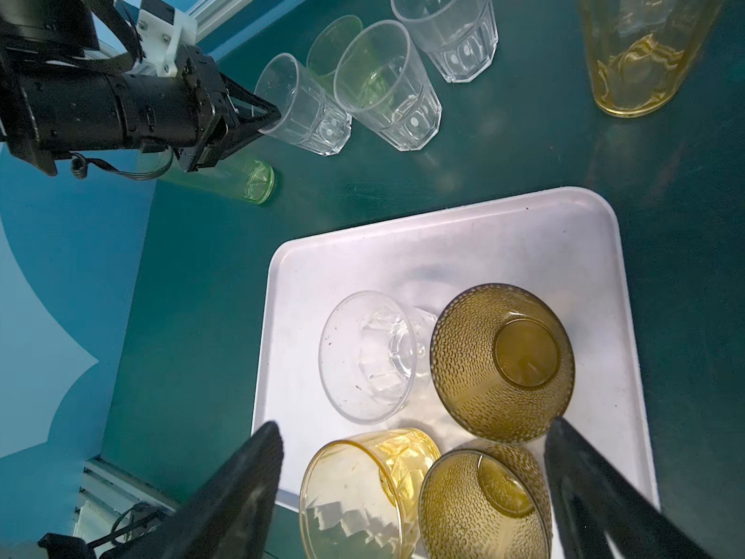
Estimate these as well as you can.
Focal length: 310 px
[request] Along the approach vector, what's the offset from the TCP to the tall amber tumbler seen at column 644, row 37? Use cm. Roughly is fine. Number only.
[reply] 16
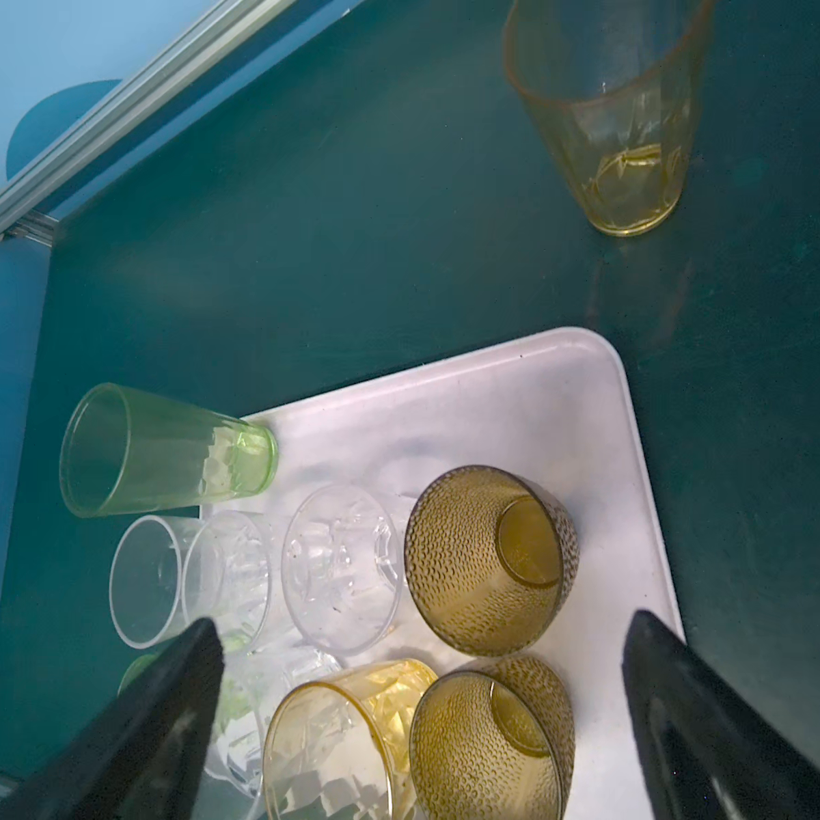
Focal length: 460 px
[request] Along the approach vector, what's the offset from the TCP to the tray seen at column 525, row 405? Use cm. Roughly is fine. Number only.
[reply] 21
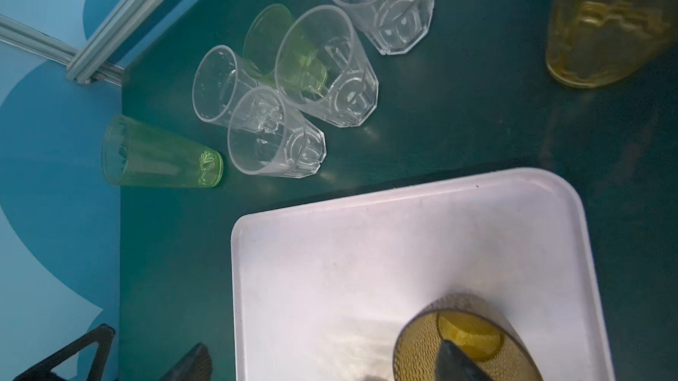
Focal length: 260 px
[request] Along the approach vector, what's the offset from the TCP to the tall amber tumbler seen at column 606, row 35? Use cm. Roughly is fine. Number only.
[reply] 12
